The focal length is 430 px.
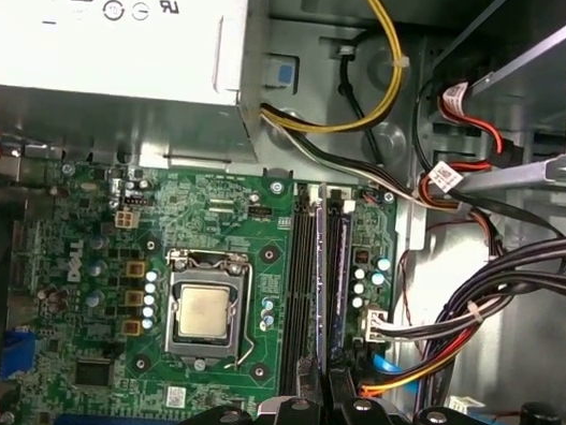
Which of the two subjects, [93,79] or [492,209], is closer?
[93,79]

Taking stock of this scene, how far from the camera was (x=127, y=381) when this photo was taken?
0.890 feet

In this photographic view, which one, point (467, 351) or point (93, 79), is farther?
point (467, 351)

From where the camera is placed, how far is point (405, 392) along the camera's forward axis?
26.4 cm

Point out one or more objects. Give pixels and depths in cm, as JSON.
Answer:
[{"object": "processor socket", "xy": [208, 310], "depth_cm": 26.7}]

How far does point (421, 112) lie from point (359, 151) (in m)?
0.05

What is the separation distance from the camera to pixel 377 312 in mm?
251

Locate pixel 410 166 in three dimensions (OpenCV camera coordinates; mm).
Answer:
(87, -31, 285)

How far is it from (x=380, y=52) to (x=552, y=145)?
13.4 cm

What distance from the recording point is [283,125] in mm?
258

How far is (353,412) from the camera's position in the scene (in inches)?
3.98

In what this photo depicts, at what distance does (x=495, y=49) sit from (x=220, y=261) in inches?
7.53

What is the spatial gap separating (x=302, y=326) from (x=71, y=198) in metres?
0.17

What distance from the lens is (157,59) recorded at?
13.2cm

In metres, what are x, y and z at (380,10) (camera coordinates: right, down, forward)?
(0.048, -0.098, 0.204)

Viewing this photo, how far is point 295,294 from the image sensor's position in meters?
0.27

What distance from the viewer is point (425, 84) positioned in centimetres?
26.3

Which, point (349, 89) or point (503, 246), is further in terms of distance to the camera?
point (349, 89)
